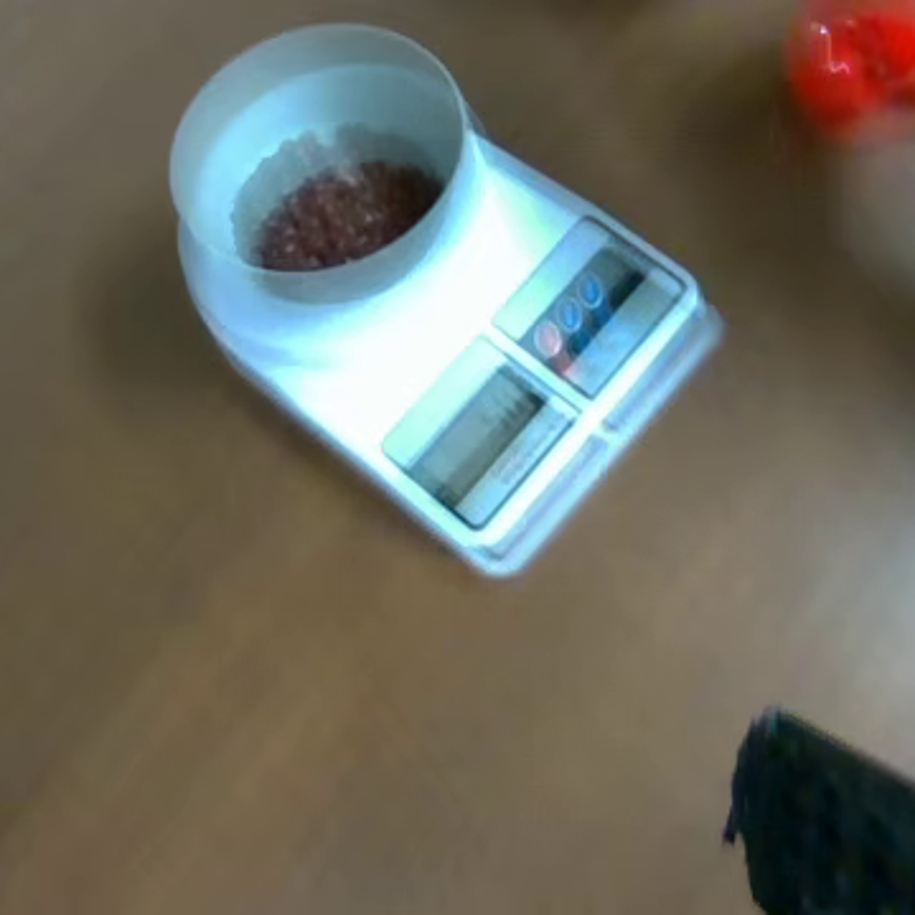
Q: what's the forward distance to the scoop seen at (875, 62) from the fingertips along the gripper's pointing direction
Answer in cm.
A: 34.3 centimetres
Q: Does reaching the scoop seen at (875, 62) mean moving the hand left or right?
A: right
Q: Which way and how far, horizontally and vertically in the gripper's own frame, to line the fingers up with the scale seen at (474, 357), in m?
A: right 0.046 metres and down 0.044 metres
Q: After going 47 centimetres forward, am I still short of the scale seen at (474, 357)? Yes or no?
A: no
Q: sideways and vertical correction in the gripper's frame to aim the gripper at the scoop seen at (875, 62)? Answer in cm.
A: right 23.2 centimetres and up 7.1 centimetres
